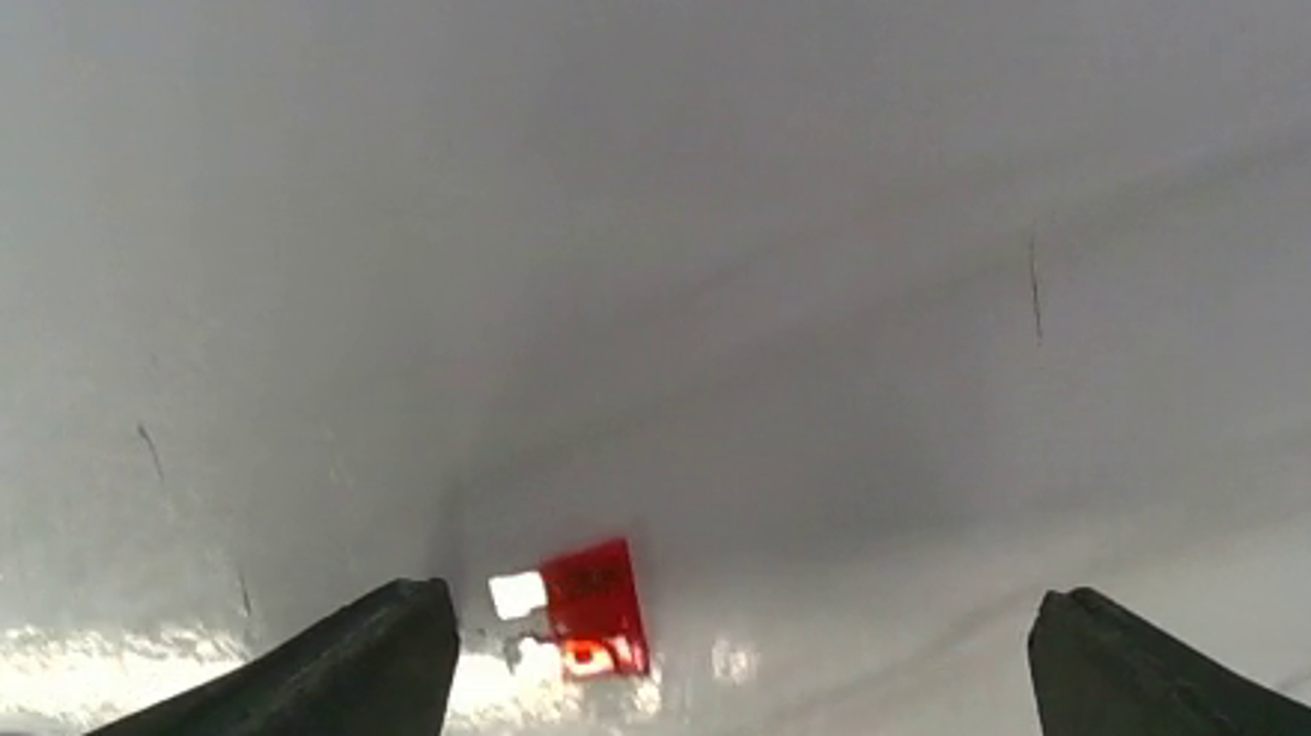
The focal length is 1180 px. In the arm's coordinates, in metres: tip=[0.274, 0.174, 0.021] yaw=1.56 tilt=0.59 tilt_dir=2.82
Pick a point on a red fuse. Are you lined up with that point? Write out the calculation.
Red fuse: at (594, 612)
Where the gripper would land: (708, 579)
Error right in the image ≈ -0.016 m
Error up in the image ≈ -0.004 m
Image right, in the arm's axes = (cos(yaw), sin(yaw)) = (cos(1.56), sin(1.56)) = (0.011, 1.000)
Image up, in the arm's axes = (-sin(yaw), cos(yaw)) = (-1.000, 0.011)
Move = error right * image right + error up * image up = -0.016 * (0.011, 1.000) + (-0.004) * (-1.000, 0.011) = (0.004, -0.016) m
New position = tip + move = (0.274, 0.174) + (0.004, -0.016) = (0.278, 0.158) m
Distance to move = sqrt(0.004^2 + (-0.016)^2) = 0.016 m
Lined up (within 0.02 m)? 0.016 < 0.02, so yes
